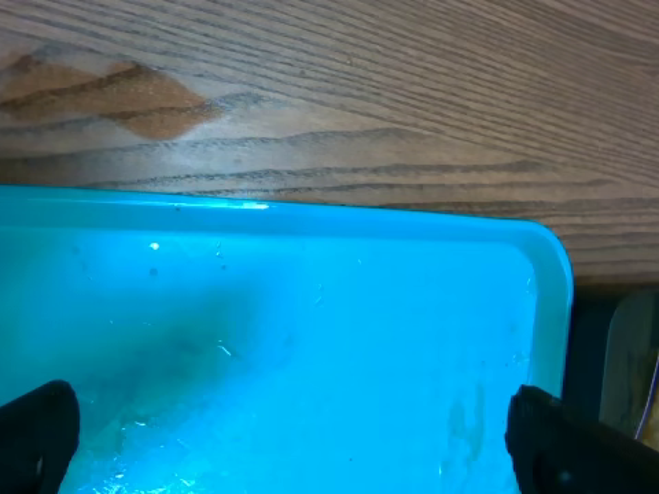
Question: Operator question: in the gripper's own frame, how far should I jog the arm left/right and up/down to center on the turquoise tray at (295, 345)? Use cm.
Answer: Move the gripper 0.2 centimetres right and 6.9 centimetres down.

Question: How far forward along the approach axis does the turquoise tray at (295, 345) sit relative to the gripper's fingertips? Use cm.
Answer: The turquoise tray at (295, 345) is 10.8 centimetres ahead.

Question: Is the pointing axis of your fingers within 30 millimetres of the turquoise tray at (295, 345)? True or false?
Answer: false

